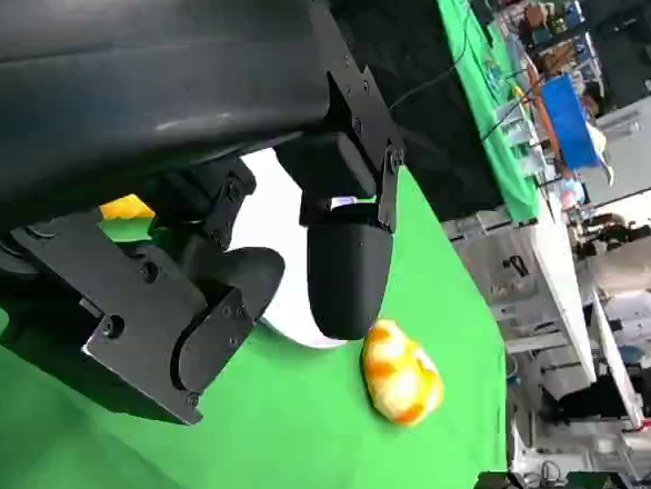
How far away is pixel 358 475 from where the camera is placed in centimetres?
37.3

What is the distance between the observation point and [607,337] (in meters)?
2.720

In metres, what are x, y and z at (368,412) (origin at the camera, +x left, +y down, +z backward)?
(-0.040, 0.160, -0.414)

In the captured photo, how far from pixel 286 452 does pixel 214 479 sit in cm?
6.4

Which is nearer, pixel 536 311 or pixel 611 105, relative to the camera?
pixel 536 311

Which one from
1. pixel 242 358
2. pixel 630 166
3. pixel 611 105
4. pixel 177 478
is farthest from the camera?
pixel 611 105

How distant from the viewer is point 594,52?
7.425 ft

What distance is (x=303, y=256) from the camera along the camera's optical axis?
397mm

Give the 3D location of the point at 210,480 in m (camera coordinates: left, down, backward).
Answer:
(0.069, 0.142, -0.263)

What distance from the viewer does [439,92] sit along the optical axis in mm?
1019

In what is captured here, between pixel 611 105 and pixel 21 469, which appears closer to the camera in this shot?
pixel 21 469

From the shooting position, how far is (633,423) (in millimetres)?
2642

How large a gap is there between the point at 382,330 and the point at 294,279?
0.402 feet

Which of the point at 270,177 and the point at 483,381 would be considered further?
the point at 483,381

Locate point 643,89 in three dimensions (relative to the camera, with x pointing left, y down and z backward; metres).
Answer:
(-1.607, -0.787, -2.131)

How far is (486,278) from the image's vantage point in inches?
130.60

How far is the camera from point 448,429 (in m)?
0.533

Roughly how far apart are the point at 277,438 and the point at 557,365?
3.854 m

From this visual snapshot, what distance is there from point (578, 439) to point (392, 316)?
10.243ft

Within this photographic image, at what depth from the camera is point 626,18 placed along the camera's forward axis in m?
2.131

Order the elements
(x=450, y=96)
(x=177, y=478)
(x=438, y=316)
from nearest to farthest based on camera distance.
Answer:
1. (x=177, y=478)
2. (x=438, y=316)
3. (x=450, y=96)

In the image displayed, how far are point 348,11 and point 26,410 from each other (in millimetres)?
975

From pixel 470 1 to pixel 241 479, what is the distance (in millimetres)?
1299
